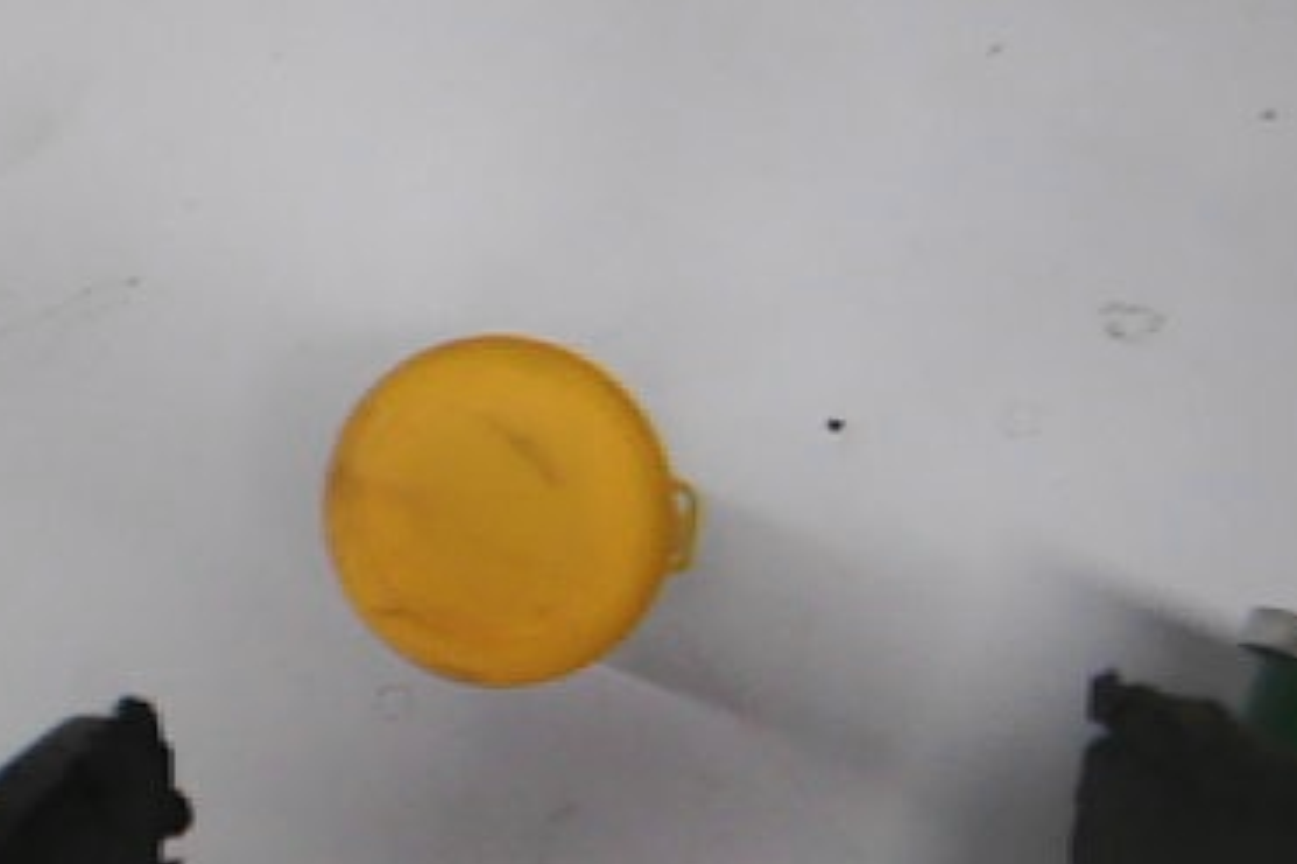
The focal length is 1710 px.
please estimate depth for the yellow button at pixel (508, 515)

184 millimeters

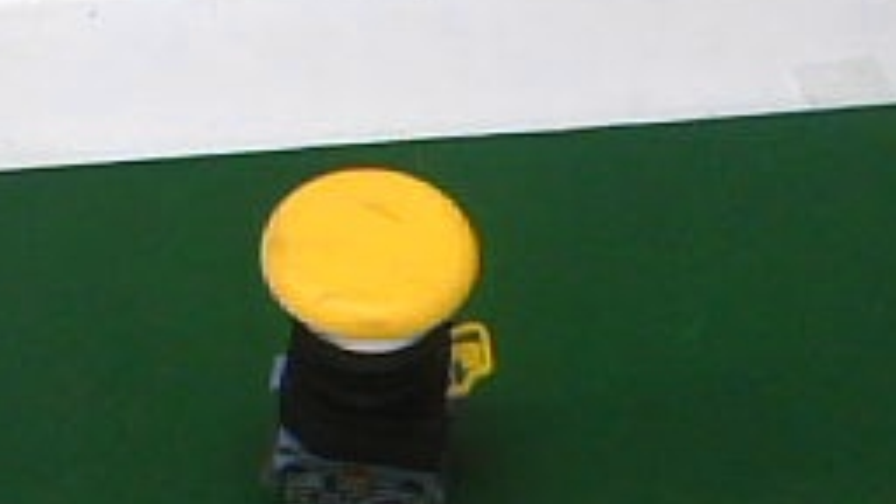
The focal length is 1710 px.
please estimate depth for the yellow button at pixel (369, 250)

293 millimeters

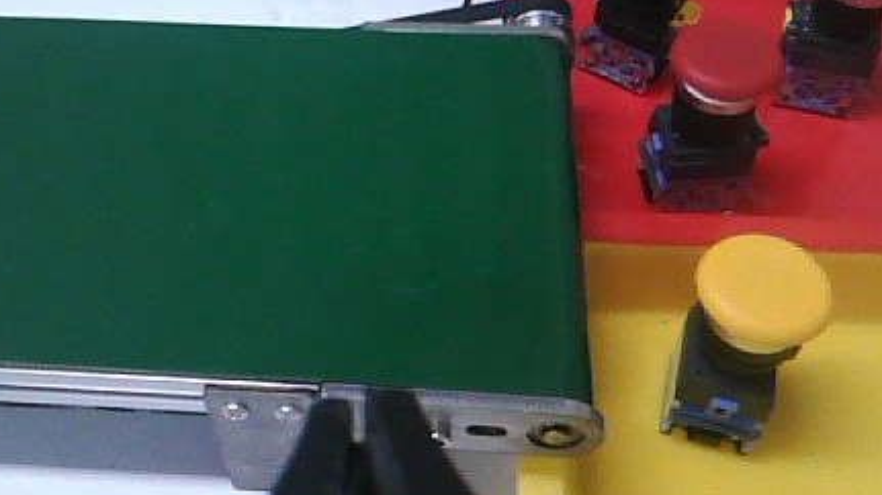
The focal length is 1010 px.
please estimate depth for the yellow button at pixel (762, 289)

292 millimeters

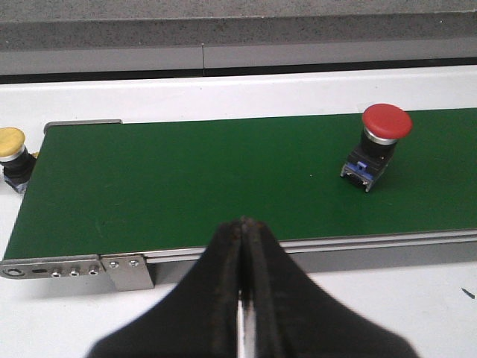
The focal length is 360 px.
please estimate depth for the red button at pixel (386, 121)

296 millimeters

